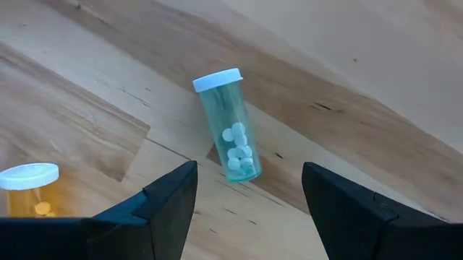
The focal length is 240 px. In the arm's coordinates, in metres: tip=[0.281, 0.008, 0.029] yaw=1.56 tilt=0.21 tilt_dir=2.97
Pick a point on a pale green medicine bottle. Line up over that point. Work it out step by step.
Pale green medicine bottle: pixel (231, 129)
Where the gripper would land: (247, 155)
Error right in the picture ~ -0.010 m
Error up in the picture ~ 0.016 m
Picture right, in the arm's axes = (cos(yaw), sin(yaw)) = (cos(1.56), sin(1.56)) = (0.011, 1.000)
Picture up, in the arm's axes = (-sin(yaw), cos(yaw)) = (-1.000, 0.011)
Move = error right * picture right + error up * picture up = -0.010 * (0.011, 1.000) + 0.016 * (-1.000, 0.011) = (-0.016, -0.010) m
New position = tip + move = (0.281, 0.008) + (-0.016, -0.010) = (0.265, -0.002) m
Length of the move = sqrt((-0.016)**2 + (-0.010)**2) = 0.019 m
Lined up to begin with (within 0.02 m)? 0.019 < 0.02, so yes
